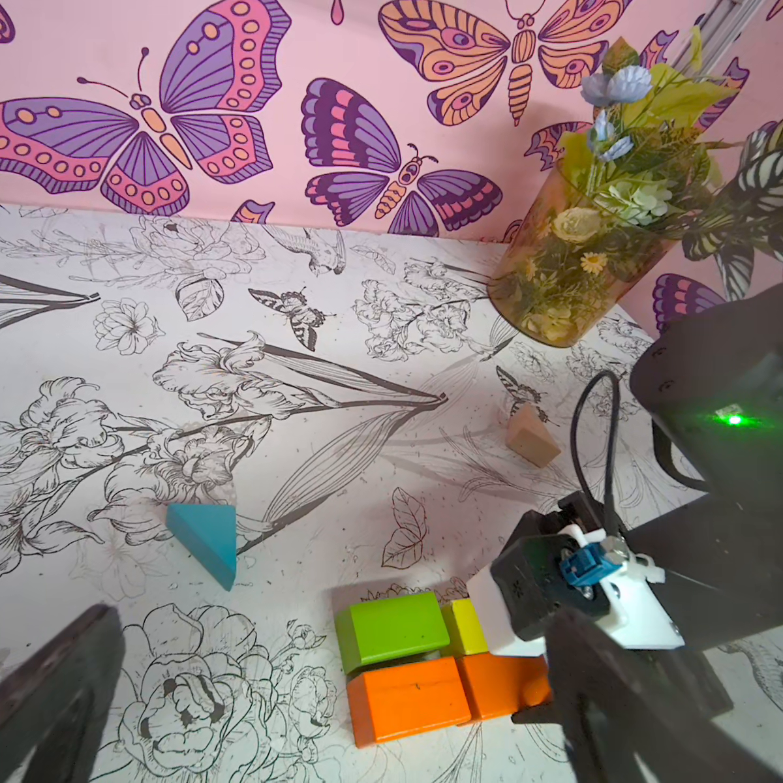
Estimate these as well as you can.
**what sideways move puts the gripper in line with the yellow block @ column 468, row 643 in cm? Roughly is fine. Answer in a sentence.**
My estimate is 8 centimetres to the right.

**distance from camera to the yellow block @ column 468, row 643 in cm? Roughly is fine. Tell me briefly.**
About 27 centimetres.

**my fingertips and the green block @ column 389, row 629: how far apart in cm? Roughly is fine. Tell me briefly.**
Close to 19 centimetres.

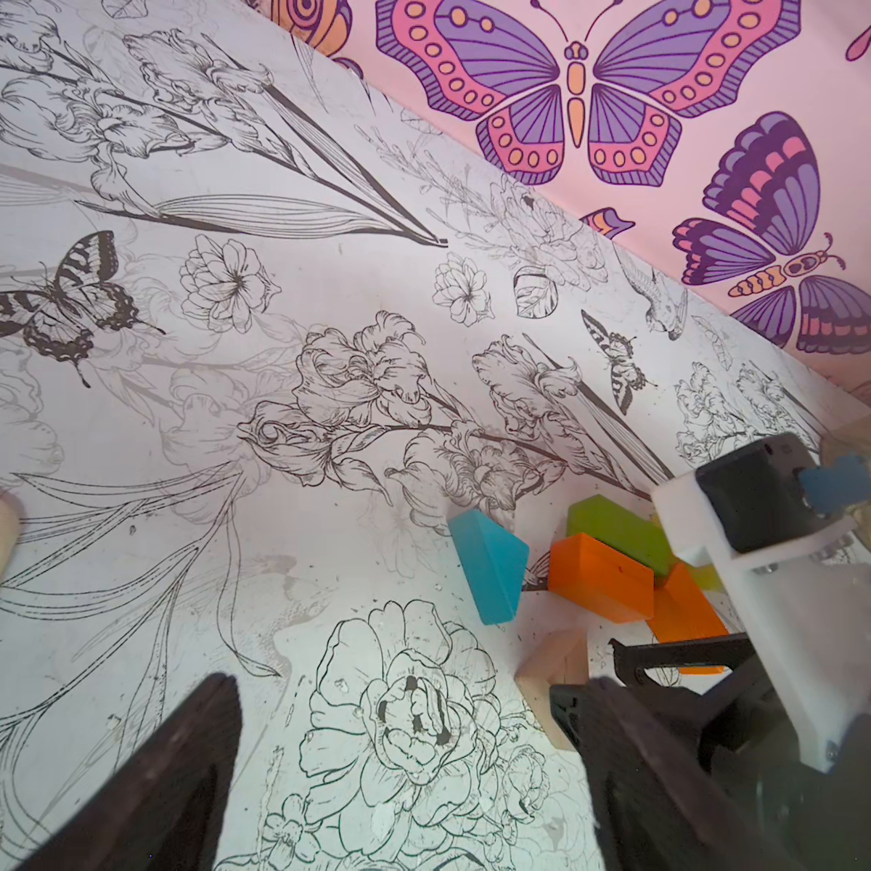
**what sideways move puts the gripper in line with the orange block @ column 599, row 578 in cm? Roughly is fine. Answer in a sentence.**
My estimate is 11 centimetres to the right.

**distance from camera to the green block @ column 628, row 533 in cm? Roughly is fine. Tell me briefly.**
About 32 centimetres.

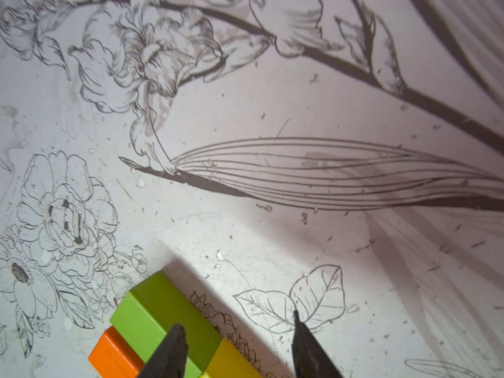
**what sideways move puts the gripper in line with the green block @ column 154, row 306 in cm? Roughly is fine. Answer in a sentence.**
My estimate is 5 centimetres to the left.

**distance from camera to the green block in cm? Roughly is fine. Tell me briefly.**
About 14 centimetres.

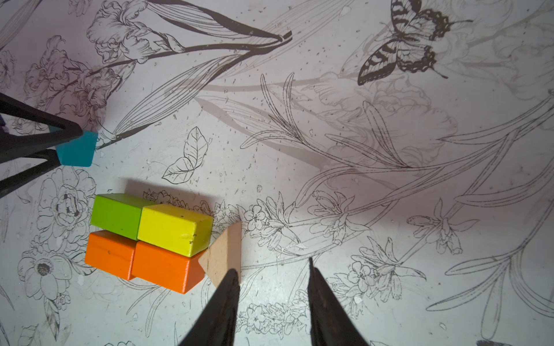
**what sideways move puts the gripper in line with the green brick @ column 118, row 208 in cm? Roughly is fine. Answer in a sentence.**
My estimate is 15 centimetres to the left.

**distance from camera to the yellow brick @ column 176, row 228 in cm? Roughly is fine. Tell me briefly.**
About 17 centimetres.

